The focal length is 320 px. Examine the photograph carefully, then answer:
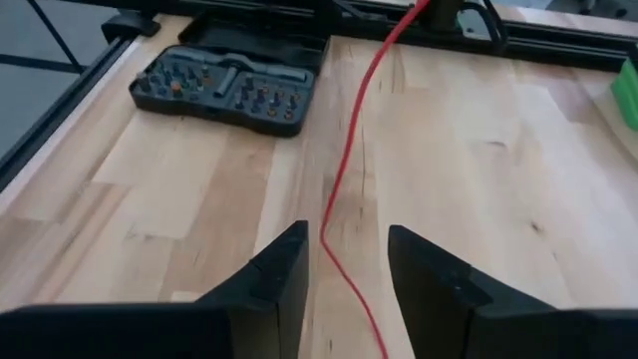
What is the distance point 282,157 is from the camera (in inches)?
10.85

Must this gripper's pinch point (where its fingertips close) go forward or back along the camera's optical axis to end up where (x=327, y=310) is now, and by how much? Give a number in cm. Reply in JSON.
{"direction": "forward", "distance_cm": 9.0}

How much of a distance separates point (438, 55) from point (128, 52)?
1.202 ft

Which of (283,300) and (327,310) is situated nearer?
(283,300)

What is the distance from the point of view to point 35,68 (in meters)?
1.478

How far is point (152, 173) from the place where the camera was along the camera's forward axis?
0.251m

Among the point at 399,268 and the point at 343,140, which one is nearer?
the point at 399,268

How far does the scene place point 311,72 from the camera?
1.080ft

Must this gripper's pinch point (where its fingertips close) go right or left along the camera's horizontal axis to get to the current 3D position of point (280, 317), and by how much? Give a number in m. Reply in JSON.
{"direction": "left", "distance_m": 0.018}

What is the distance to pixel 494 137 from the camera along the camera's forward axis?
321mm

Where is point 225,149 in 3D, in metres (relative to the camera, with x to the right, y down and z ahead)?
(-0.080, -0.027, 0.275)

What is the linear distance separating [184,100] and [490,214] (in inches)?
10.83

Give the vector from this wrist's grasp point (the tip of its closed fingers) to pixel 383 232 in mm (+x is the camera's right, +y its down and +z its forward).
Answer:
(36, 19, 130)

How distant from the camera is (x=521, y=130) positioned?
13.09 inches

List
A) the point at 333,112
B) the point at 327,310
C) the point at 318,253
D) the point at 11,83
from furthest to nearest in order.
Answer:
the point at 11,83 → the point at 333,112 → the point at 318,253 → the point at 327,310

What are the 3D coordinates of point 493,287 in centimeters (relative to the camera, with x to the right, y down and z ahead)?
(3.5, 2.2, 6.5)

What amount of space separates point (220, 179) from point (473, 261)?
0.650 ft

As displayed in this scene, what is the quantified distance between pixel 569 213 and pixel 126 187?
356mm

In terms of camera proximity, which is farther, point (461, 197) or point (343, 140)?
point (343, 140)

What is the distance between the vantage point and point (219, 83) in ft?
0.991

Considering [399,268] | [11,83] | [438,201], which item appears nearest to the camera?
[399,268]

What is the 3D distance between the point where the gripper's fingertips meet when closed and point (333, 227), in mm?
129

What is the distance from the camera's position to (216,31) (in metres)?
0.386

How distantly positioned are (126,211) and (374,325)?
186mm

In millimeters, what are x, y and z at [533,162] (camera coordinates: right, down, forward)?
(202, -18, 304)

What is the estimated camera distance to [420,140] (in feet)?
1.005

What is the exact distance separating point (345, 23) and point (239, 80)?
0.587 feet
